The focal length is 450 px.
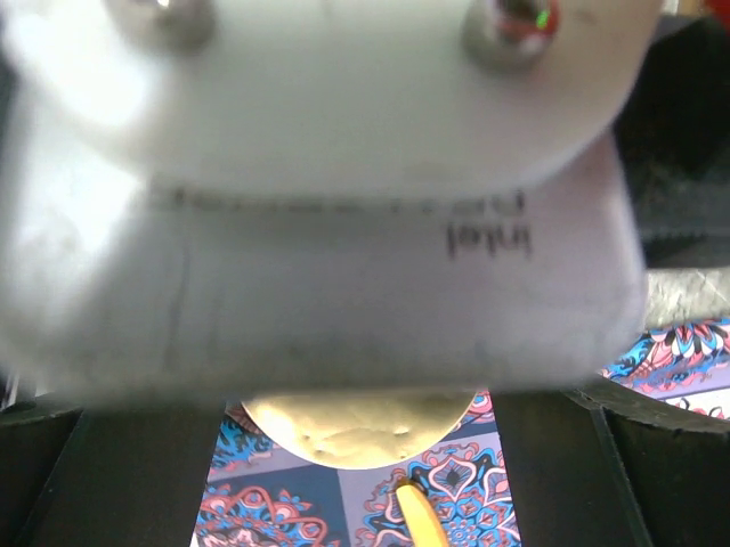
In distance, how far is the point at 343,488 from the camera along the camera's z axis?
22.2cm

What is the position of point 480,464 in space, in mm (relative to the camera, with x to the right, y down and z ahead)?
(54, 99, 228)

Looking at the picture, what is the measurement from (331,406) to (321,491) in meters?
0.107

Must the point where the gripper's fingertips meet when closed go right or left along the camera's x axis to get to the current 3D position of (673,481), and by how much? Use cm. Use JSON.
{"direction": "right", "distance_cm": 4.2}

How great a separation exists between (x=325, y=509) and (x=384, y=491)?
0.031 metres

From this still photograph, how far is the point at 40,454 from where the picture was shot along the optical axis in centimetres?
6.5

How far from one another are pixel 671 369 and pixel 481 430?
97mm

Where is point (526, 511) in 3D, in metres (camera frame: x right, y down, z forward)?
(0.037, 0.058, 0.108)

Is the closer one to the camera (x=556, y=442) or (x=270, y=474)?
(x=556, y=442)

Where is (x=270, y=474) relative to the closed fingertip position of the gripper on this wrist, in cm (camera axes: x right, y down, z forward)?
(-4.4, 7.9, 6.5)

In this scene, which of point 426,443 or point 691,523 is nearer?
point 691,523

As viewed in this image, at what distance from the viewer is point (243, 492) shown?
8.48 inches

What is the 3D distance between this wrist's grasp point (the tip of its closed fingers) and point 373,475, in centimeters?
11.1

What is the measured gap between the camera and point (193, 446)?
0.116 metres

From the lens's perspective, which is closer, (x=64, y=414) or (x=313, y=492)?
(x=64, y=414)

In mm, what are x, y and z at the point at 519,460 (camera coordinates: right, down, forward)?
(37, 48, 113)

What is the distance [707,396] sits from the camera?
0.233 meters

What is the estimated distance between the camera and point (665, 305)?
0.221 metres

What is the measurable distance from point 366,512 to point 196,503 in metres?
0.132

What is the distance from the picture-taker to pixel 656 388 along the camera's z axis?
0.751ft

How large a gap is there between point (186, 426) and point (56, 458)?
45 millimetres

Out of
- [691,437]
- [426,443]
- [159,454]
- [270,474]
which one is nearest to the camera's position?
[691,437]

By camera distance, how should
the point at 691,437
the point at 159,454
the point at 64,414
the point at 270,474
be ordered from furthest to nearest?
the point at 270,474 → the point at 159,454 → the point at 64,414 → the point at 691,437

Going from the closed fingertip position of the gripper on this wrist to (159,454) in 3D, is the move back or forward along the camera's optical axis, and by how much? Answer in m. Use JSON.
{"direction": "back", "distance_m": 0.051}

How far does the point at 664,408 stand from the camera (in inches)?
2.95

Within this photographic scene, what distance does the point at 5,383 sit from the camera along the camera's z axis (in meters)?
0.194
